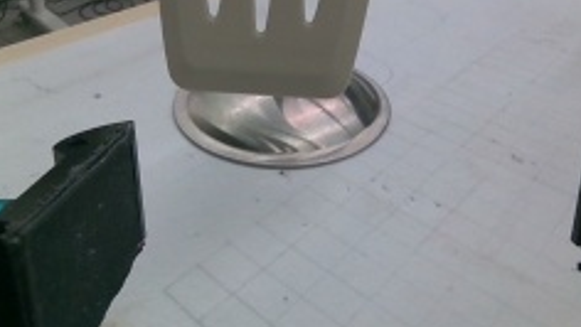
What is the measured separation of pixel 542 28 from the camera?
1.660 feet

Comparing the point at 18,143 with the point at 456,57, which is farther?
the point at 456,57

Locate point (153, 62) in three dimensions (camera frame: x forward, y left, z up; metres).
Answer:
(0.424, 0.109, 0.081)

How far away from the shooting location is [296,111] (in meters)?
0.360

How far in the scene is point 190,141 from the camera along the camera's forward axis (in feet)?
1.105

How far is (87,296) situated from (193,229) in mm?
200

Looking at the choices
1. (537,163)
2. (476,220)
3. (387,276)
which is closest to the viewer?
(387,276)

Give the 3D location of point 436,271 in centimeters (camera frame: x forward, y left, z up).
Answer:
(25.7, -7.0, -5.1)

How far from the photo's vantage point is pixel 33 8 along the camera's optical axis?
184.4cm

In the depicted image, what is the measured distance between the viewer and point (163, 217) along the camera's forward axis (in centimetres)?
28.2

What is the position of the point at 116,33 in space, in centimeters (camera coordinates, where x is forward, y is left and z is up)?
(45.8, 15.0, 11.4)

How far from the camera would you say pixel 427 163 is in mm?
326

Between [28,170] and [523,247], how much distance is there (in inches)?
10.81

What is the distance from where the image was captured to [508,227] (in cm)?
28.4

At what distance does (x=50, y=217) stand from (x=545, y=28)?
538 millimetres

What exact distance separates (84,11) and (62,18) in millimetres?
93

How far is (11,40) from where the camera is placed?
1821 millimetres

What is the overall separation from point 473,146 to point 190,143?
181 mm

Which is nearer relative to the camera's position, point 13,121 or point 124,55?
point 13,121

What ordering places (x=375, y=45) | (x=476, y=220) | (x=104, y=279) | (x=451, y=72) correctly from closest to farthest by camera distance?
1. (x=104, y=279)
2. (x=476, y=220)
3. (x=451, y=72)
4. (x=375, y=45)

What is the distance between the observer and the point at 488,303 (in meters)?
0.243

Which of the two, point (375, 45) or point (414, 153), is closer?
point (414, 153)

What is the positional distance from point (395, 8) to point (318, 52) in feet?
1.135
